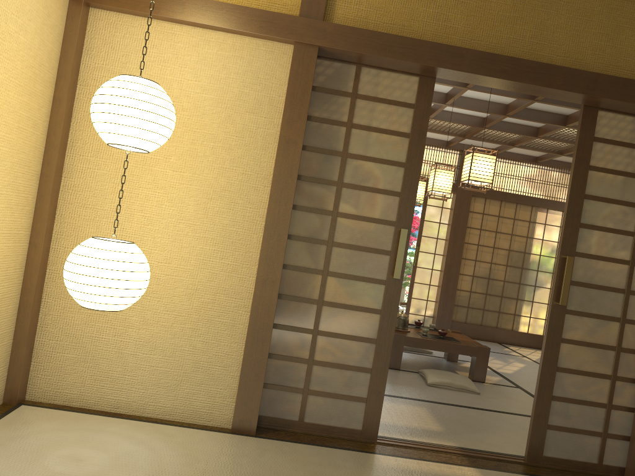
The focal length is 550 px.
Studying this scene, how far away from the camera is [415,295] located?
8745 mm

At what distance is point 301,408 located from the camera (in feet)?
10.8

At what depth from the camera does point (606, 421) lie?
3412 mm

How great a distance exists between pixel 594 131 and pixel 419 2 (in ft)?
4.39

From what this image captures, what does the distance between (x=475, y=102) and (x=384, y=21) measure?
3.44 metres

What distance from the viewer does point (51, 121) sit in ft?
9.77

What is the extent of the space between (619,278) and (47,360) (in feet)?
11.3

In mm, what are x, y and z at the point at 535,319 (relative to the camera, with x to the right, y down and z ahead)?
(3471, 1298, 8756)

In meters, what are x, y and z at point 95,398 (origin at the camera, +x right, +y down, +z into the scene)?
(-1.25, 0.91, 3.10)

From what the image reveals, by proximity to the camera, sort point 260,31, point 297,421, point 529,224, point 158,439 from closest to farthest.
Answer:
point 158,439 → point 260,31 → point 297,421 → point 529,224

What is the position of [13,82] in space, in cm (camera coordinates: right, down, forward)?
(-141, -72, 256)

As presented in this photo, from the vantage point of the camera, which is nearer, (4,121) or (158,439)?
(4,121)

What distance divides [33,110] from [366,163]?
1827mm

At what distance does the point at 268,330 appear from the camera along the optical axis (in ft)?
10.2

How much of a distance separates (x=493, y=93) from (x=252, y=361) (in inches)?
155

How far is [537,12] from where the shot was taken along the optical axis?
3243 mm

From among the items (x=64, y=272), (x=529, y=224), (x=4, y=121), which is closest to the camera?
(x=64, y=272)

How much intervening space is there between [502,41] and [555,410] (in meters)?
2.26

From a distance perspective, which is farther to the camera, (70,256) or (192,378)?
(192,378)

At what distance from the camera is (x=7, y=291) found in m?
2.82

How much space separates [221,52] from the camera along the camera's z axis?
3.13 metres

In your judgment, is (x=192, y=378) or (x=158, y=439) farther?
(x=192, y=378)

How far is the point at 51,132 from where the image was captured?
2.98m
